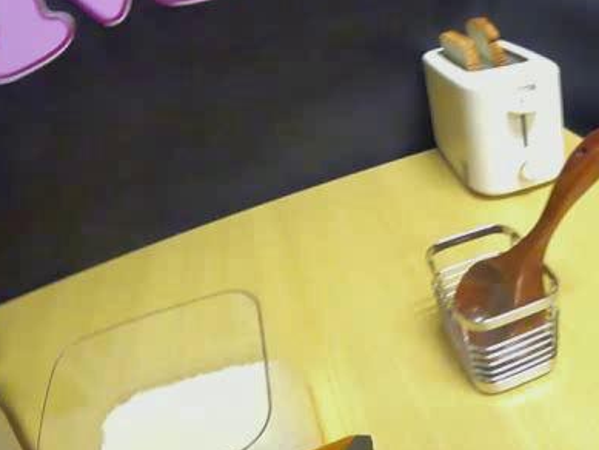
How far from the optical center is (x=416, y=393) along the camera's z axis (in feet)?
1.23

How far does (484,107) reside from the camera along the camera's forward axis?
48.0cm

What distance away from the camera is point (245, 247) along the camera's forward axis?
0.65 metres

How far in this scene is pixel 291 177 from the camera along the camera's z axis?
2.305 feet

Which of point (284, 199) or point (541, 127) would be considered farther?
point (284, 199)

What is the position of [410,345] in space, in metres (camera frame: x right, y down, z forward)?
(0.094, 0.122, 0.423)

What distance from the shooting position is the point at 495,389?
0.33m

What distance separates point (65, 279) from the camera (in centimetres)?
73.6

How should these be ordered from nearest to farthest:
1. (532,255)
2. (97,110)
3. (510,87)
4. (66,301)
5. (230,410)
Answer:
(532,255), (230,410), (510,87), (97,110), (66,301)

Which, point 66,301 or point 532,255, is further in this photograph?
point 66,301

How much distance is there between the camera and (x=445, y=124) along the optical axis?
59.9cm

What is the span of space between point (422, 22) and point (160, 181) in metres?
0.41

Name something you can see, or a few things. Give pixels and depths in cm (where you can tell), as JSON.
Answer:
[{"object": "wire chopstick holder", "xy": [499, 333]}, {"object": "toaster", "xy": [495, 114], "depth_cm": 48.0}]

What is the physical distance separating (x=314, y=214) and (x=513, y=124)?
0.29 m

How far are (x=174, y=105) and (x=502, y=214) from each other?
0.42 metres

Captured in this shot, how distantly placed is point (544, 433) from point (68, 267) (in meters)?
0.70

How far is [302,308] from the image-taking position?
0.52 metres

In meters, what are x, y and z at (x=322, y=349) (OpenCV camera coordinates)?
(0.017, 0.131, 0.458)
